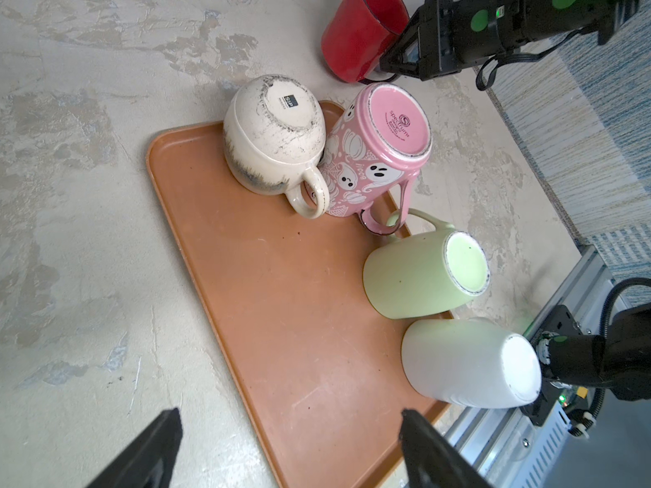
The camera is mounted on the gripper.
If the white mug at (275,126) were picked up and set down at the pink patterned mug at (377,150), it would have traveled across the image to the right.
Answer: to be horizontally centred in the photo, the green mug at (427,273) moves left.
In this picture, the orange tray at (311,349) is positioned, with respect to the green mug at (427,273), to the left.
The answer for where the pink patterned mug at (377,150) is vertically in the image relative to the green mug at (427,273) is up.
